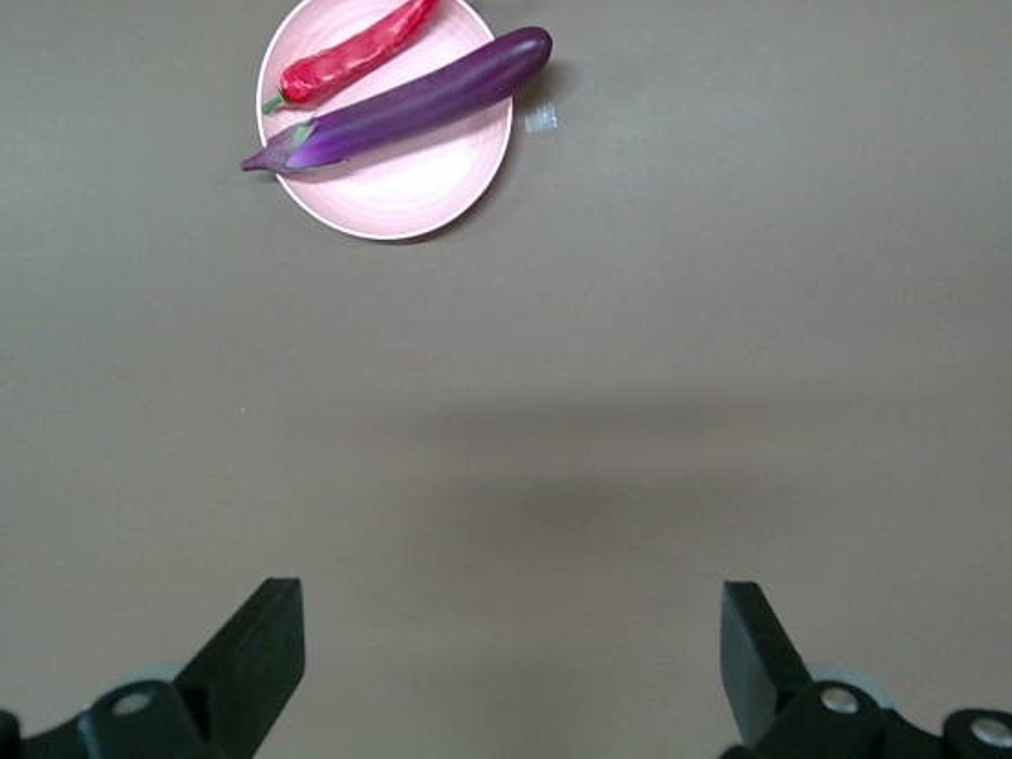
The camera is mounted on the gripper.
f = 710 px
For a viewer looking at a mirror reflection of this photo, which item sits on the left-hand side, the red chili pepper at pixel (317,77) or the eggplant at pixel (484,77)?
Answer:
the eggplant
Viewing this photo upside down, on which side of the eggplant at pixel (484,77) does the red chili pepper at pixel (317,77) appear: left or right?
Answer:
right
